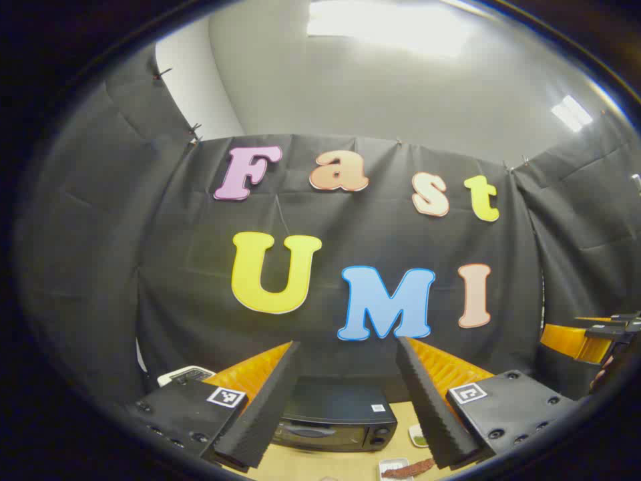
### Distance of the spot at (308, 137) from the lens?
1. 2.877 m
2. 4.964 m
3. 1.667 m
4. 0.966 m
4

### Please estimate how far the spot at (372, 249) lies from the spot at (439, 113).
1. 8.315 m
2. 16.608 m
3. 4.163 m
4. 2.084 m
4

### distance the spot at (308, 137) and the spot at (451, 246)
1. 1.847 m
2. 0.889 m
2

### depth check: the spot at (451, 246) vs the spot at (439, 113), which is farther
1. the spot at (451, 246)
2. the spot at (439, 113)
2

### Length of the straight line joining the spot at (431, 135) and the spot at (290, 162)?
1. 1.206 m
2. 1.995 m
2

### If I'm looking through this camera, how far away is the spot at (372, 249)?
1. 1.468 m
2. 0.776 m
2

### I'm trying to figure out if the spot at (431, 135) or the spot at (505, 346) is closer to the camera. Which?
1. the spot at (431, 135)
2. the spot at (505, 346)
2

